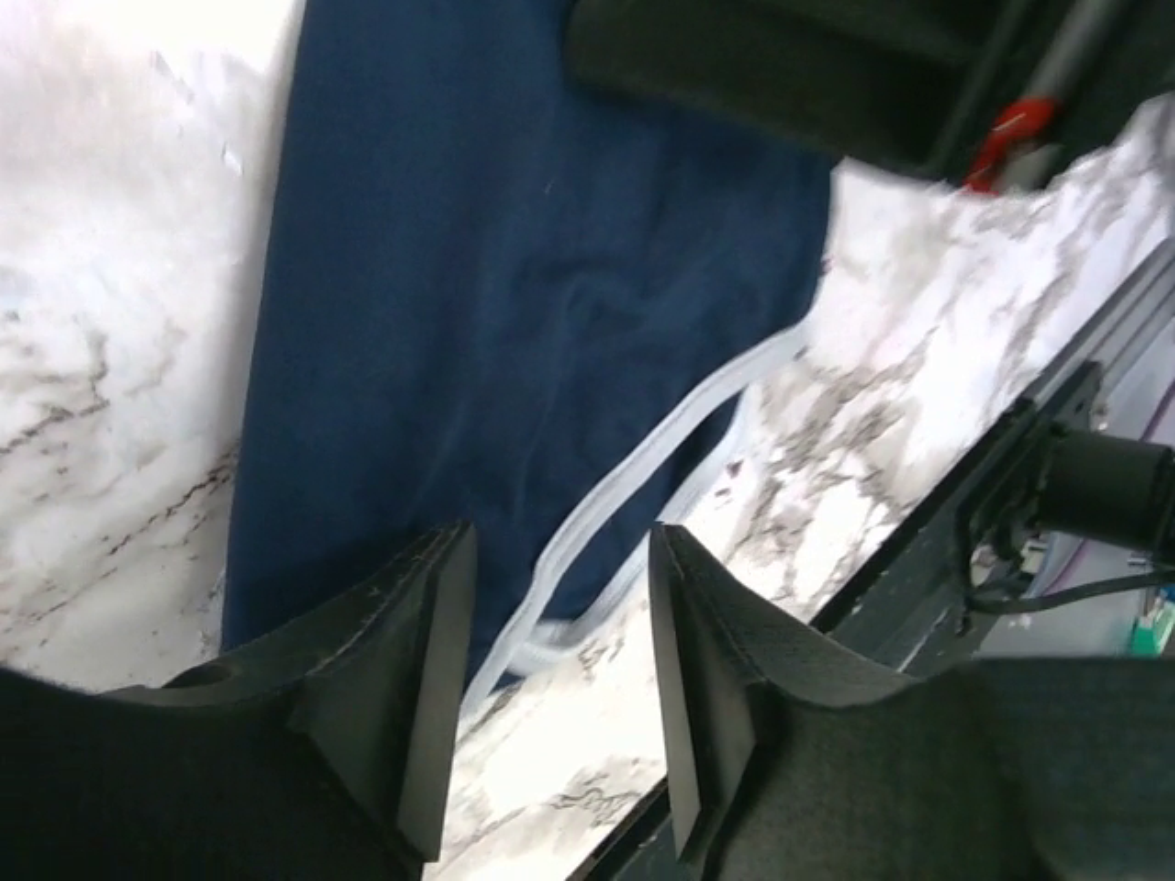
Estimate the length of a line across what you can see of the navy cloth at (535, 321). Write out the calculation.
Physical span ≈ 13.2 cm
Endpoints: (489, 645), (569, 85)
Span in the image = √((569 − 489)² + (645 − 85)²) = 566 px
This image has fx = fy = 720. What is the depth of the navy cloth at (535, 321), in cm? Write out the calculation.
Depth = focal length × physical span ÷ span in the image = 720 × 13.2 ÷ 566 = 16.8 cm
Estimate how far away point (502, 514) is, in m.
0.174
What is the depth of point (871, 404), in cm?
29.3
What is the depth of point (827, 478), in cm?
28.3
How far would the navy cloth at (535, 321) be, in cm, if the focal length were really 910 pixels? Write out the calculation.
Depth = focal length × physical span ÷ span in the image = 910 × 13.2 ÷ 566 = 21.2 cm
